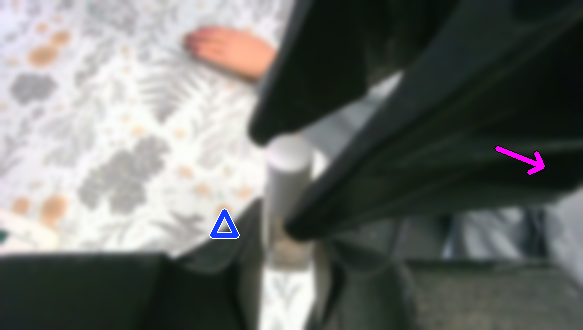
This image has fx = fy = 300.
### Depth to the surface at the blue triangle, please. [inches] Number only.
15.2

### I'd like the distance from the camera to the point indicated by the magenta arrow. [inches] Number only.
3.1

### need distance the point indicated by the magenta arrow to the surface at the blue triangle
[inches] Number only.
13.9

